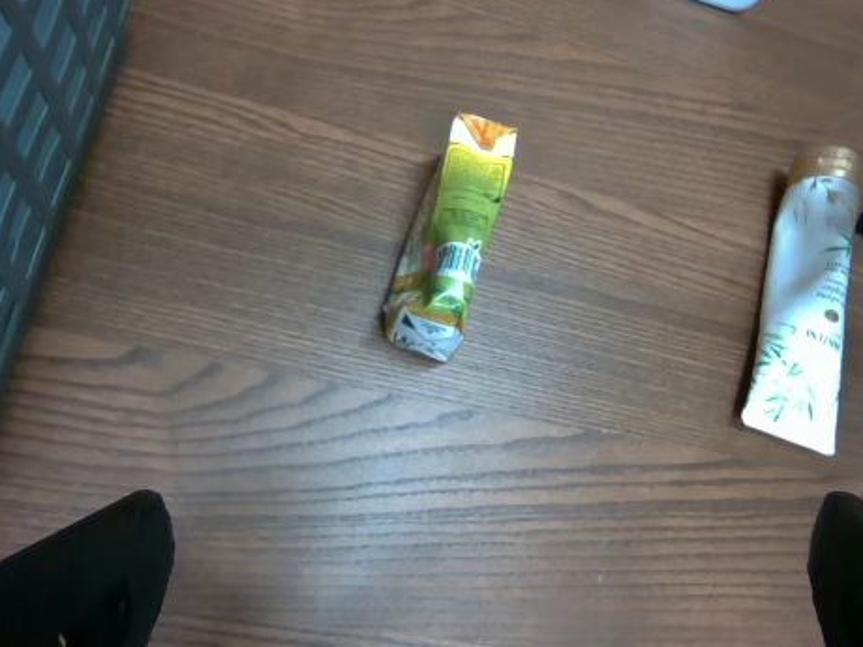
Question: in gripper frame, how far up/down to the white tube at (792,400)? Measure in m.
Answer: 0.151 down

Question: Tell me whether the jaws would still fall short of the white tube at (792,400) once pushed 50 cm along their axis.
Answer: No

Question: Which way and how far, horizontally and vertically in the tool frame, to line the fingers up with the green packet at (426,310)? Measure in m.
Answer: 0.027 left, 0.064 down

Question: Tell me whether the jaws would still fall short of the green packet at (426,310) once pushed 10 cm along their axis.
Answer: Yes

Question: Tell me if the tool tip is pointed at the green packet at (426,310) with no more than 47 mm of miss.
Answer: No

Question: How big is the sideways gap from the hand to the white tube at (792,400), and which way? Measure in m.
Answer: 0.201 right

